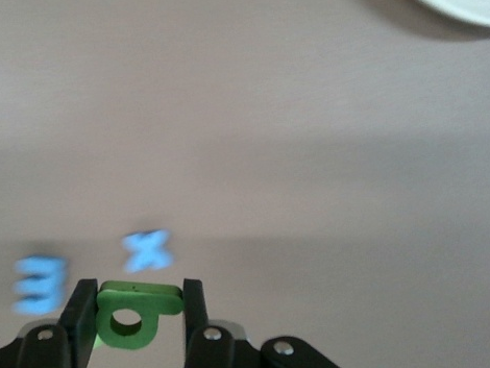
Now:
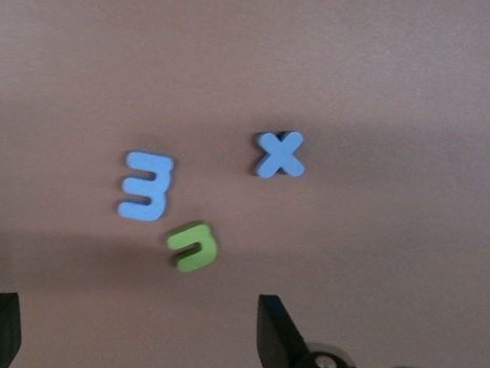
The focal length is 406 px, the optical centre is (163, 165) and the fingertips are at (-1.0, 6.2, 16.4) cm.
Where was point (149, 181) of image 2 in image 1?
[42, 281]
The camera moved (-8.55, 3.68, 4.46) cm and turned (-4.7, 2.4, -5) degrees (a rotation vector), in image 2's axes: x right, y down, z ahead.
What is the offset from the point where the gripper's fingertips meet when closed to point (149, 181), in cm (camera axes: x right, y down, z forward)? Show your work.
Match in image 1: (42, 281)
Lens distortion: small
Without the rotation = (42, 281) rotated by (4.7, -2.4, 5) degrees = (18, 236)
Disparity in x = 18 - 149 = -131 px
Pixels from centre = 18 - 163 = -145 px
Depth = (focal length * move right - pixels from centre * move ahead) / disparity = (406 * (-8.55) - (-145) * 4.46) / (-131) = (-3471.3 - (-646.7)) / (-131) = -2824.6 / (-131) = 21.6 cm
Right of the camera = (x - centre x) * depth / focal length = (149 - 163) * 21.6 / 406 = -0.7 cm
Down from the camera = (y - centre y) * depth / focal length = (181 - 165) * 21.6 / 406 = 0.9 cm
From the fingertips = (right, down, depth) - fingertips = (-0.7, 0.9, 21.6) - (-1.0, 6.2, 16.4) = (0.3, -5.3, 5.2) cm
Between the fingers? no
